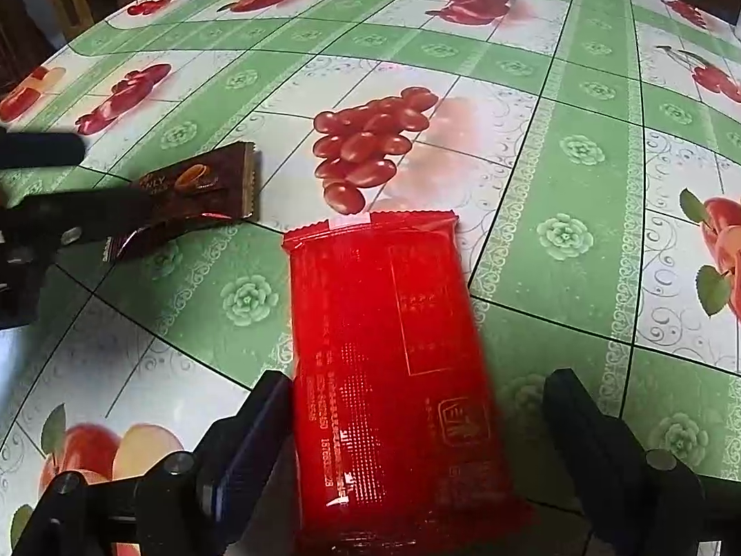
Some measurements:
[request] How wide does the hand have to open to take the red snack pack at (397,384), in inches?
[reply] The red snack pack at (397,384): about 2.1 inches.
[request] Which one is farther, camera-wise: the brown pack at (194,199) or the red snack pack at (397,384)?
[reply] The brown pack lies farther out.
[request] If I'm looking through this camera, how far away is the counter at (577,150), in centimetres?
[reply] About 18.7 centimetres from the camera.
